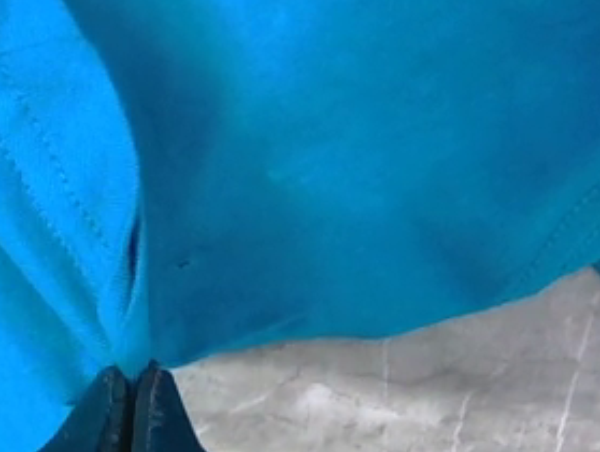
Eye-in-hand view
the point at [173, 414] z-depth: 11.6 cm
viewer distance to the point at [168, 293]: 17.7 cm
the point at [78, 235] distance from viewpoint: 16.6 cm
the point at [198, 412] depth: 19.8 cm
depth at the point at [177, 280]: 17.7 cm
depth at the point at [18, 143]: 16.3 cm
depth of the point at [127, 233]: 16.8 cm
